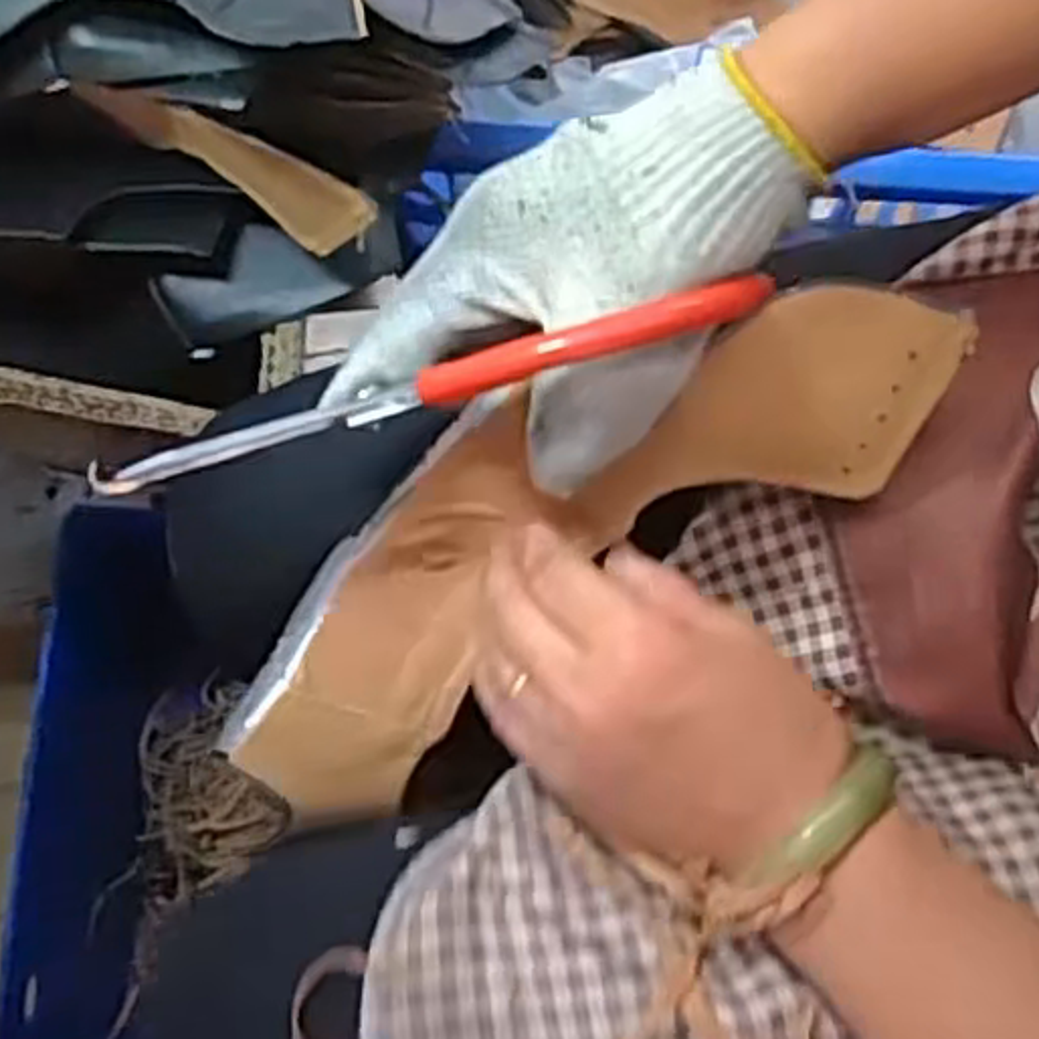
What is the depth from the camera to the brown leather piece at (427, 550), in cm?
40.4
